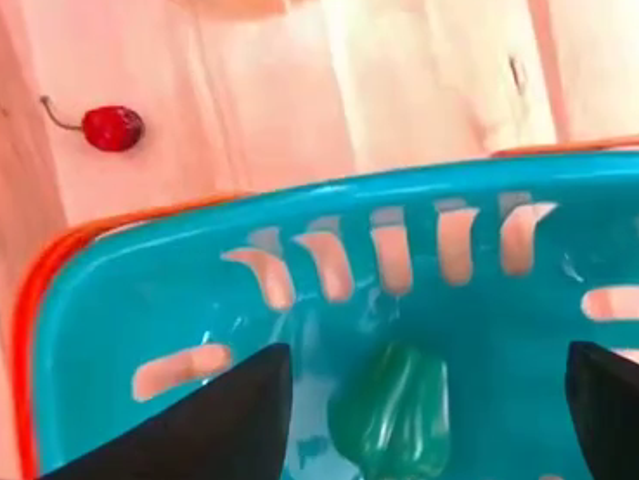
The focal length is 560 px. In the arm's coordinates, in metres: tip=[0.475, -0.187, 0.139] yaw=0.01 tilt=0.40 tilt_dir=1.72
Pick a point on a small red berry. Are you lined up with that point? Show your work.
Small red berry: at (113, 127)
Where the gripper would land: (426, 322)
Error right in the image ≈ -0.133 m
Error up in the image ≈ 0.083 m
Image right, in the arm's axes = (cos(yaw), sin(yaw)) = (cos(0.01), sin(0.01)) = (1.000, 0.010)
Image up, in the arm's axes = (-sin(yaw), cos(yaw)) = (-0.010, 1.000)
Move = error right × image right + error up × image up = -0.133 × (1.000, 0.010) + 0.083 × (-0.010, 1.000) = (-0.134, 0.082) m
Goal = tip + move = (0.475, -0.187) + (-0.134, 0.082) = (0.341, -0.105) m
Distance to move = √((-0.134)² + 0.082²) = 0.157 m
Lined up (within 0.02 m)? 0.157 ≥ 0.02, so no
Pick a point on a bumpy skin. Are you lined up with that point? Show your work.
Bumpy skin: at (390, 408)
Where the gripper would land: (426, 322)
Error right in the image ≈ -0.015 m
Error up in the image ≈ -0.035 m
Image right, in the arm's axes = (cos(yaw), sin(yaw)) = (cos(0.01), sin(0.01)) = (1.000, 0.010)
Image up, in the arm's axes = (-sin(yaw), cos(yaw)) = (-0.010, 1.000)
Move = error right × image right + error up × image up = -0.015 × (1.000, 0.010) + (-0.035) × (-0.010, 1.000) = (-0.015, -0.035) m
Goal = tip + move = (0.475, -0.187) + (-0.015, -0.035) = (0.460, -0.222) m
Distance to move = √((-0.015)² + (-0.035)²) = 0.038 m
Lined up (within 0.02 m)? 0.038 ≥ 0.02, so no
